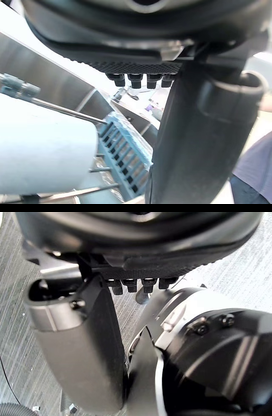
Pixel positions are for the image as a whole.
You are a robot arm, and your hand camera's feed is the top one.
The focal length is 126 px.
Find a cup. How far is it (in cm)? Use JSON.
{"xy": [42, 144], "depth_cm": 10.0}
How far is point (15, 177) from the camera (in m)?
0.09
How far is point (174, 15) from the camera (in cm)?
3.8
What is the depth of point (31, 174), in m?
0.09
